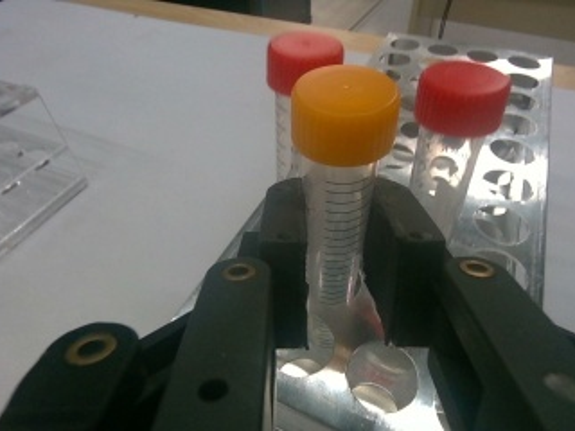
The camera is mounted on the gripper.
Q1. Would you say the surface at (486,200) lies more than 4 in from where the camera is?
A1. yes

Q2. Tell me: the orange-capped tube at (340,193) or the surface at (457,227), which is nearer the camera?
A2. the orange-capped tube at (340,193)

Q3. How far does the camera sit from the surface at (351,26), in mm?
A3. about 2226 mm

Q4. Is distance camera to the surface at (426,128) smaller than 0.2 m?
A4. yes

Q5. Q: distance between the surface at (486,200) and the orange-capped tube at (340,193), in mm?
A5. about 100 mm

